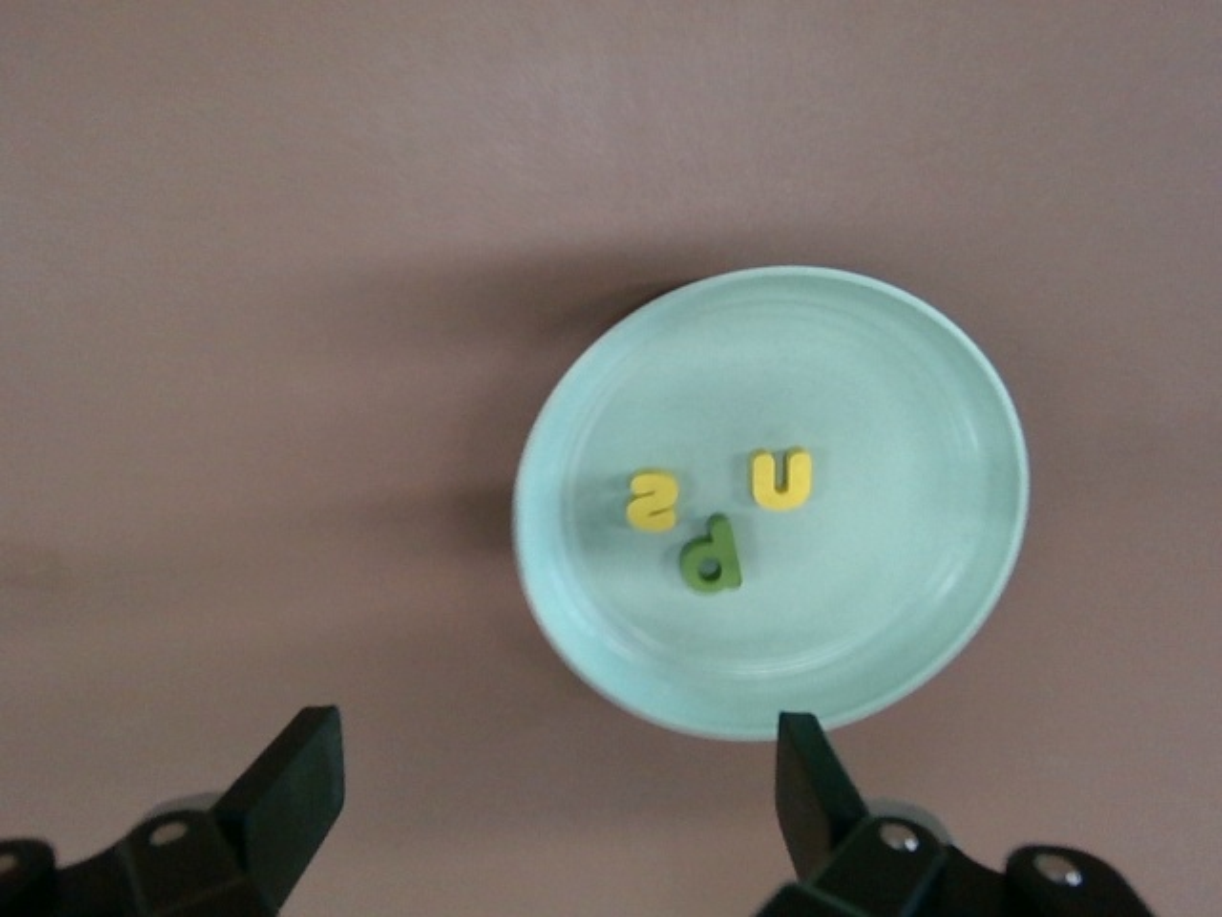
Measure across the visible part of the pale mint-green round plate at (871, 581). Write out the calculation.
Real span ≈ 19.7 cm
Edge pixels: (516, 546), (1026, 456)
Apparent span = √((1026 - 516)² + (546 - 456)²) = 518 px
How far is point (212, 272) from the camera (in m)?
0.279
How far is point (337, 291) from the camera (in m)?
0.282
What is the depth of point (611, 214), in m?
0.272
